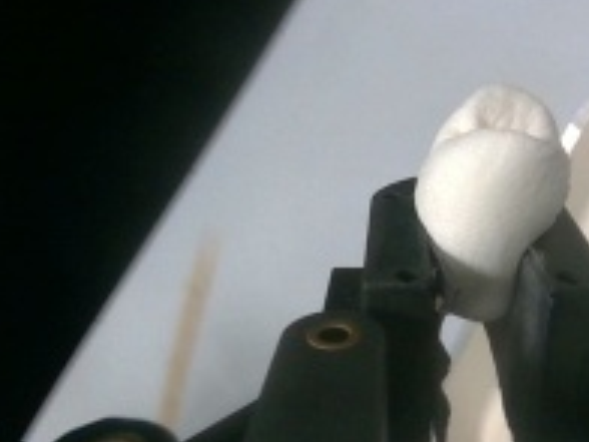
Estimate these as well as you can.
**Question:** ok so pixel x=401, y=169 and pixel x=338, y=142, which one is further away from the camera in this shot
**Answer:** Pixel x=338, y=142.

**Question:** How much distance separates the camera from pixel x=274, y=61 (millimetres)? Spell it out.
**Answer:** Four hundred sixty-six millimetres.

**Question:** Find the distance between pixel x=419, y=25 and pixel x=338, y=142. In millimetres, please. Spell it out.
**Answer:** Seventy-seven millimetres.

**Question:** Let me know the depth of pixel x=419, y=25. In millimetres, please. Spell it out.
**Answer:** Three hundred forty-two millimetres.

**Question:** What is the depth value of pixel x=362, y=142 (millimetres)? Spell it out.
**Answer:** Three hundred thirty-five millimetres.

**Question:** From this vantage point, how far off is pixel x=392, y=88 (millimetres)? Spell it out.
**Answer:** Three hundred thirty-five millimetres.

